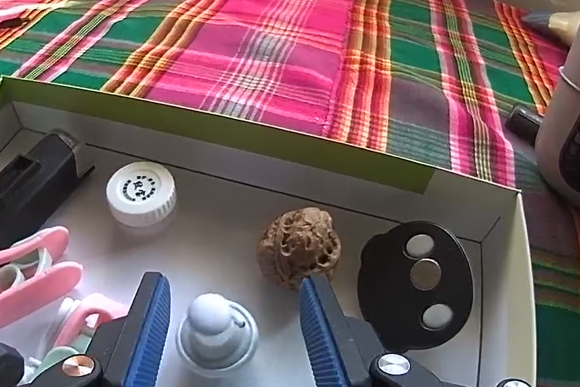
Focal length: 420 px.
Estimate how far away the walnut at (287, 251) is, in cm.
13.8
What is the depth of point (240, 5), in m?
0.302
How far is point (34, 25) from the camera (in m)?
0.295
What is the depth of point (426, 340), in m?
0.119
